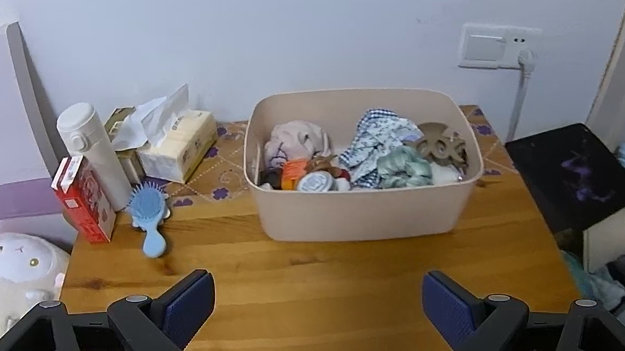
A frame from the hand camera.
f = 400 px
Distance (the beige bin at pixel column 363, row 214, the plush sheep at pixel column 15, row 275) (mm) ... 592
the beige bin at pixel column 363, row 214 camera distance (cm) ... 49
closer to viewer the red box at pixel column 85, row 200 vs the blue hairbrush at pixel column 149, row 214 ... red box
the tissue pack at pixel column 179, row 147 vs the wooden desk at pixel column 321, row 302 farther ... tissue pack
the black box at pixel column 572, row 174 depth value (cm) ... 73
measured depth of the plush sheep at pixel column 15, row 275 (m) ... 0.53
